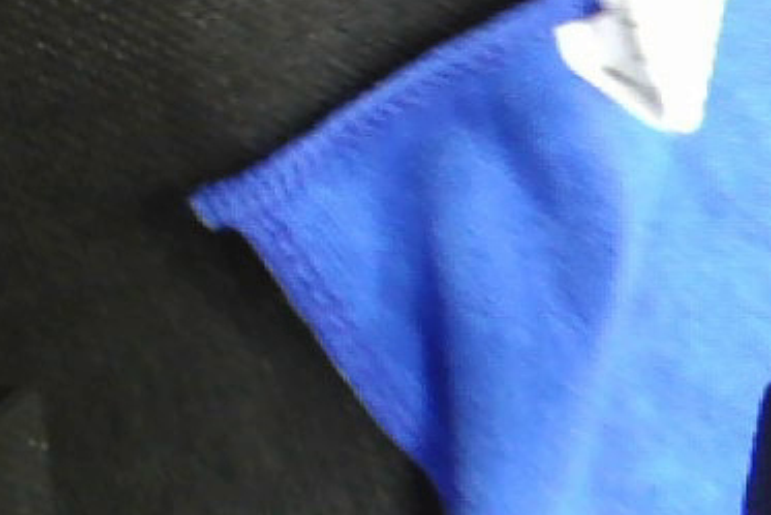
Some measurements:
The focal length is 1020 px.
the white tag seen at (645, 50) ahead of fingertips along the gripper's pointing direction	0.05 metres.
L/R of the white tag seen at (645, 50) w.r.t. gripper	Right.
Cam-frame gripper up/down to face the white tag seen at (645, 50)	Up.
